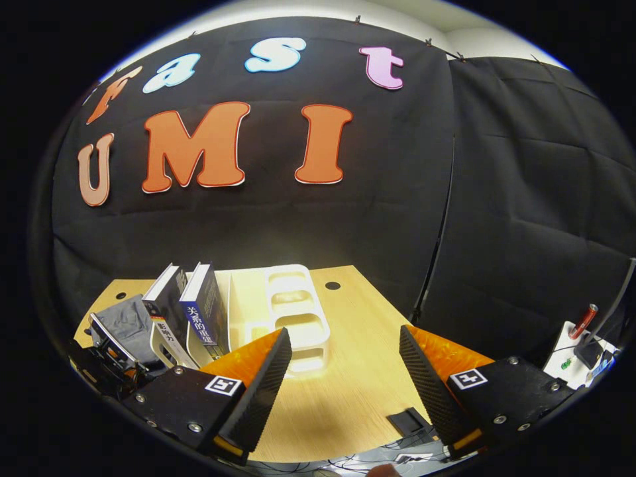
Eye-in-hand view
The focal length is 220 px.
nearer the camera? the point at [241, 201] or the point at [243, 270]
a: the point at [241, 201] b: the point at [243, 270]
b
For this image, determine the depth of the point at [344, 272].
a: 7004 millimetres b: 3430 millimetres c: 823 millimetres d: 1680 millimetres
c
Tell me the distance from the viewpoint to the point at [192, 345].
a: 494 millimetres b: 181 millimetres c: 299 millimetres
c
